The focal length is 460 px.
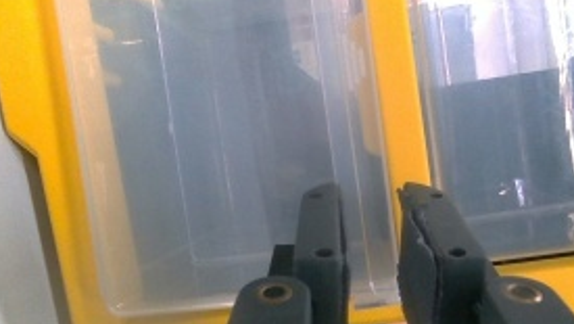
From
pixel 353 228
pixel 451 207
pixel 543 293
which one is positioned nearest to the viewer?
pixel 543 293

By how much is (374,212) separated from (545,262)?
45 millimetres

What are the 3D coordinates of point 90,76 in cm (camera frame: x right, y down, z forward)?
(-4.9, -2.1, 12.1)

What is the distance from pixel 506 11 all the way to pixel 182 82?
0.091 meters

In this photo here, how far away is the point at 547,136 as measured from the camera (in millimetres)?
119

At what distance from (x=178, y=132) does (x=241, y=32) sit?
31 mm

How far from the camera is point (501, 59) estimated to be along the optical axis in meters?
0.125

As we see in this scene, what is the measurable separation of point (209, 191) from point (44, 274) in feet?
0.195

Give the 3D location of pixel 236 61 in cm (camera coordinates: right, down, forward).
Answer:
(-1.3, -2.6, 12.2)

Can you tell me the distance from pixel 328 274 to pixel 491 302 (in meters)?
0.026

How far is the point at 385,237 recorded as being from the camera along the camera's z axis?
0.350 feet

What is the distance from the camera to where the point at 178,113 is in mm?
126

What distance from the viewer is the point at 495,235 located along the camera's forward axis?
0.118 meters

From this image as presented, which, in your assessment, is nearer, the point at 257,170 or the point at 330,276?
the point at 330,276

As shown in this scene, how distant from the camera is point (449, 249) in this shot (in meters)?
0.075

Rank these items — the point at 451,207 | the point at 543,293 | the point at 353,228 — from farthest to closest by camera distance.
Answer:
the point at 353,228 > the point at 451,207 > the point at 543,293

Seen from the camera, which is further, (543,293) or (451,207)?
(451,207)

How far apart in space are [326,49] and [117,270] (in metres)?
0.078

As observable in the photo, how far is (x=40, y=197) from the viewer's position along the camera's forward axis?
5.73 inches

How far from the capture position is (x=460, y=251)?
75 millimetres

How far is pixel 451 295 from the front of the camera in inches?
2.87

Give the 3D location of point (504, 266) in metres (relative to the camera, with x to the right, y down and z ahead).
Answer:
(0.055, 0.027, 0.109)

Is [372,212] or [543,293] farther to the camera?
[372,212]
